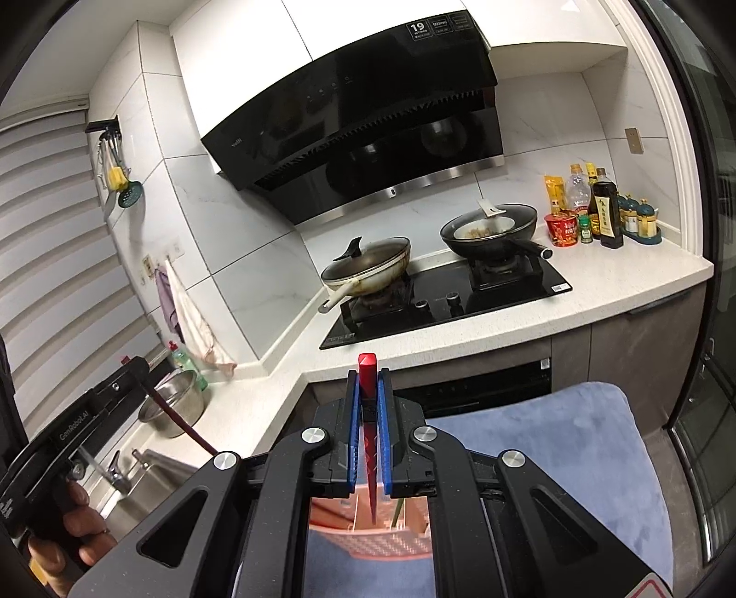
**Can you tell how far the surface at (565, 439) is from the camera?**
35.2 centimetres

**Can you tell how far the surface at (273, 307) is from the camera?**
96.3 centimetres

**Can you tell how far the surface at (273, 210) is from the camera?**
107.9 centimetres

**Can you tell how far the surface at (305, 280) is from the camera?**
119.4 centimetres

